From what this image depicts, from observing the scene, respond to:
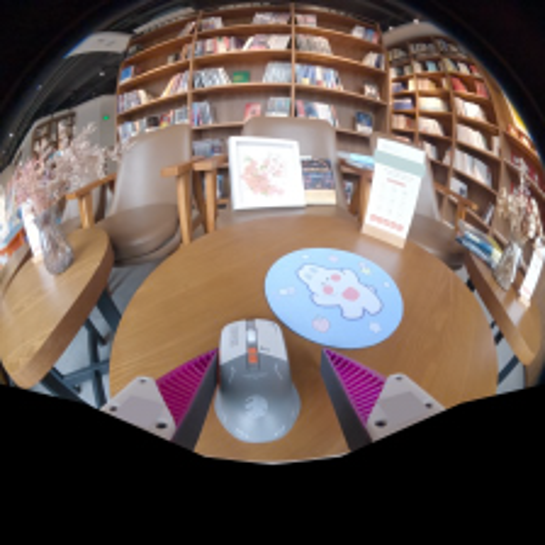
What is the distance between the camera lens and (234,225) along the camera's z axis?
1.454 ft

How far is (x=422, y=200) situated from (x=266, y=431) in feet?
4.120

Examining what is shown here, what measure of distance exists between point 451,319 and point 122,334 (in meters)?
0.462

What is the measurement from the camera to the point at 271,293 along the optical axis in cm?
27.6

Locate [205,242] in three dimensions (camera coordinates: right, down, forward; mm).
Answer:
(-127, -56, 386)

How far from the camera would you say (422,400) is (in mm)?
66

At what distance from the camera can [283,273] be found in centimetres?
30.9

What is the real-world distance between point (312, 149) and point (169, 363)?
0.972 meters

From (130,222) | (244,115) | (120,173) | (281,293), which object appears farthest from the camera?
(244,115)

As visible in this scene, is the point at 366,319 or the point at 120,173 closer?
the point at 366,319

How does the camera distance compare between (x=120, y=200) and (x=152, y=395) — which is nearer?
(x=152, y=395)

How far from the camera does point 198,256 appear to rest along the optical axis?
13.58 inches

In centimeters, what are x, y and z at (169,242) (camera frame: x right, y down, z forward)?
(-37.9, -10.8, 71.0)

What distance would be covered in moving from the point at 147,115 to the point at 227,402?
2.413m

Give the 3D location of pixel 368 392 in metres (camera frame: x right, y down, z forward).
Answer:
(0.049, 0.062, 0.088)

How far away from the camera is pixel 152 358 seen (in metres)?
0.188

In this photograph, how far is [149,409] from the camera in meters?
0.067

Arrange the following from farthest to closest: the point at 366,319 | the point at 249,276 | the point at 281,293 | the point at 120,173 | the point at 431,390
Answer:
1. the point at 120,173
2. the point at 249,276
3. the point at 281,293
4. the point at 366,319
5. the point at 431,390

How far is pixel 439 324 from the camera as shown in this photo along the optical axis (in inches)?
8.98

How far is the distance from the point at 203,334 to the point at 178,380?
0.399ft

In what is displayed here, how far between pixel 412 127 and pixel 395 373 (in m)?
3.490

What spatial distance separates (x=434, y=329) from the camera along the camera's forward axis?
0.222 meters

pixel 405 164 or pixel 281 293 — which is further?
pixel 405 164
